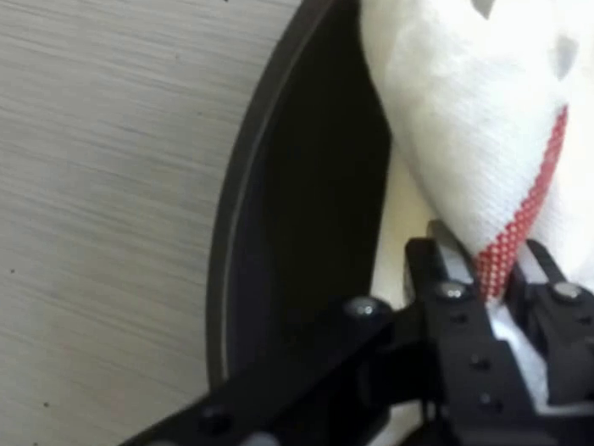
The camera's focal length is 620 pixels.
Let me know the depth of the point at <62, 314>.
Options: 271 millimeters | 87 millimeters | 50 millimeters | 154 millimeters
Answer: 271 millimeters
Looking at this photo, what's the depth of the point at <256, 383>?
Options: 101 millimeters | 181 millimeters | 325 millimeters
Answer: 101 millimeters
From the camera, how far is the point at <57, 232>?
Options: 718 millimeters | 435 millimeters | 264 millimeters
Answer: 264 millimeters
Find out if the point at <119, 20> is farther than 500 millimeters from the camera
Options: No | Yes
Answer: No
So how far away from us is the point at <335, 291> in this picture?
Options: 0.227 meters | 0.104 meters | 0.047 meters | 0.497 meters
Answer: 0.227 meters
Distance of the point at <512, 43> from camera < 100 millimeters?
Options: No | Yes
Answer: No
